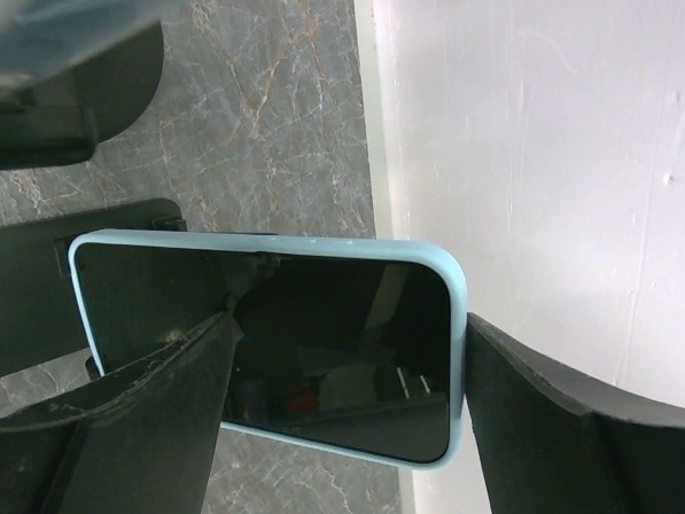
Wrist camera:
lens-to-spot at pixel column 466, row 135 distance: 32.6 centimeters
lens-to-spot at pixel column 203, row 121 distance: 26.8 centimeters
lens-to-spot at pixel column 166, row 472 distance: 9.6 centimeters
lens-to-spot at pixel column 357, row 351 distance: 13.9 centimeters
lens-to-spot at pixel column 146, row 163 distance: 25.1 centimeters
lens-to-spot at pixel column 511, row 158 distance: 30.5 centimeters
true distance the spot at pixel column 511, row 158 to the spot at pixel column 203, row 121: 20.2 centimeters
camera range to the spot at pixel column 554, row 481: 7.9 centimeters
